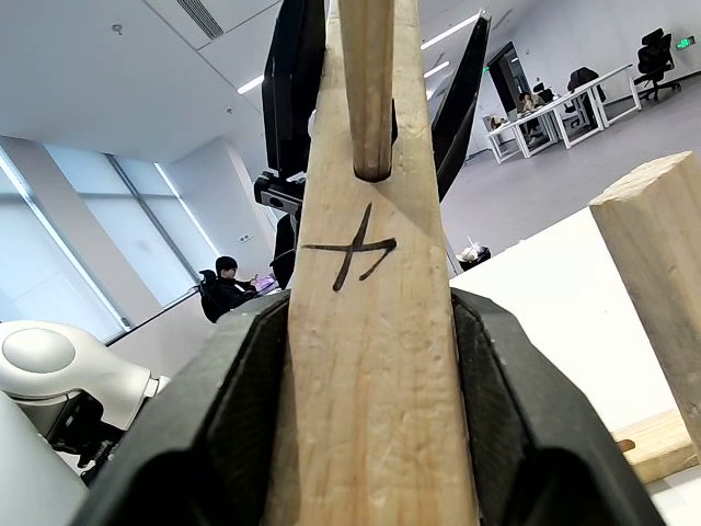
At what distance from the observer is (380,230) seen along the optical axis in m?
0.094

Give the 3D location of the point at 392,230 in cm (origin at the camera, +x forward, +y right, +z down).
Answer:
(9.4, 0.9, -1.4)

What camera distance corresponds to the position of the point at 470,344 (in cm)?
7.4

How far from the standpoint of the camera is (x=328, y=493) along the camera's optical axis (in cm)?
6.8

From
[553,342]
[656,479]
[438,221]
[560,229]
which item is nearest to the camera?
[438,221]

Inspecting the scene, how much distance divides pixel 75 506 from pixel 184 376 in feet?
0.590

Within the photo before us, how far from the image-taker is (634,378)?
314mm

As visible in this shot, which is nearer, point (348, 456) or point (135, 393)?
point (348, 456)

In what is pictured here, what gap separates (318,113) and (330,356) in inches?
3.58

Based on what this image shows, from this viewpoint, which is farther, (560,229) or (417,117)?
(560,229)

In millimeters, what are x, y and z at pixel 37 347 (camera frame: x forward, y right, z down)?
(247, -243, 51)

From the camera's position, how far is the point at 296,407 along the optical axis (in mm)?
76

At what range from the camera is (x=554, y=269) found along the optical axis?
0.576 m

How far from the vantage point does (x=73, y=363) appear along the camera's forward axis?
0.854 ft

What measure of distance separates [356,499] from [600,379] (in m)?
0.360

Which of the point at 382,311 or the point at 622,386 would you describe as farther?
the point at 622,386

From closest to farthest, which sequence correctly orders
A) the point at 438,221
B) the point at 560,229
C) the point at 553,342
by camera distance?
the point at 438,221 → the point at 553,342 → the point at 560,229

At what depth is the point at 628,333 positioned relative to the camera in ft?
1.198

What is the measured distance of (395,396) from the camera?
0.245 ft

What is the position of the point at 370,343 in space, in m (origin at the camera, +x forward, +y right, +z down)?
(0.080, 0.002, 0.015)

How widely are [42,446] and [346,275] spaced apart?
204 millimetres
